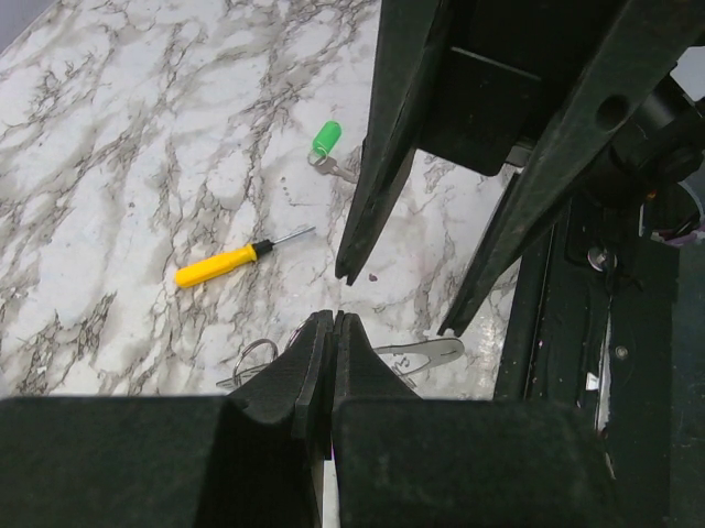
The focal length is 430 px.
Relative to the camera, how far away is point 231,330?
41.2 centimetres

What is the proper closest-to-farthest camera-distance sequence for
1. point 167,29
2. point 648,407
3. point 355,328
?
point 355,328, point 648,407, point 167,29

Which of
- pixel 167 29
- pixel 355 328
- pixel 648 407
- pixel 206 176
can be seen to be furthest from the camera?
pixel 167 29

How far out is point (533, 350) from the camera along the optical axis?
410mm

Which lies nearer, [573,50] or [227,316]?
[573,50]

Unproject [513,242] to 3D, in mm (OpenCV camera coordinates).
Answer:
(49, -8, 134)

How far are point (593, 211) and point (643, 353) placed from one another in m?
0.15

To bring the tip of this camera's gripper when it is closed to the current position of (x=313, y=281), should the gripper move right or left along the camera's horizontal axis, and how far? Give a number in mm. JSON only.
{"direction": "left", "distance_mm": 36}

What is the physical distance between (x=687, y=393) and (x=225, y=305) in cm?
44.1

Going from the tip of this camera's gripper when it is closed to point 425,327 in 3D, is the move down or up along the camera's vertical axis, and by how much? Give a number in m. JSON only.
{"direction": "down", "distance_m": 0.037}

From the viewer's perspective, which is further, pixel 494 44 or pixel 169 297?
pixel 169 297

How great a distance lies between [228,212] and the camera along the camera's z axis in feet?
1.53

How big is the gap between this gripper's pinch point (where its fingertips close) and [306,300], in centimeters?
28.0

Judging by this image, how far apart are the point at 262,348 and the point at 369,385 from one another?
338 millimetres

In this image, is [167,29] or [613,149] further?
[167,29]

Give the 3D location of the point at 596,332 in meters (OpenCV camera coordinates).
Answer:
(0.234, 0.062, 0.417)

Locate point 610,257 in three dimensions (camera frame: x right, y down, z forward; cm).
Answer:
(26.4, -1.2, 44.5)

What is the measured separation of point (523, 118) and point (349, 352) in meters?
0.11

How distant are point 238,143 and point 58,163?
0.21 m

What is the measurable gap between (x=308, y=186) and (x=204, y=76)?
0.737 ft

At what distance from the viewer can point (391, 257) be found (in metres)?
0.45

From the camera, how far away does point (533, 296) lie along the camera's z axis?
43.4cm

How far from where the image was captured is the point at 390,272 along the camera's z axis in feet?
1.45

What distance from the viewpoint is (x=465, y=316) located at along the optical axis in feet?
0.47

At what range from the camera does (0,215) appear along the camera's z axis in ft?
1.52

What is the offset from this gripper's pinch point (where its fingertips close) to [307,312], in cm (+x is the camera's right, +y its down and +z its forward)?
(-4.0, 2.4, 27.2)

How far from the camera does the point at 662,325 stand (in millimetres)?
420
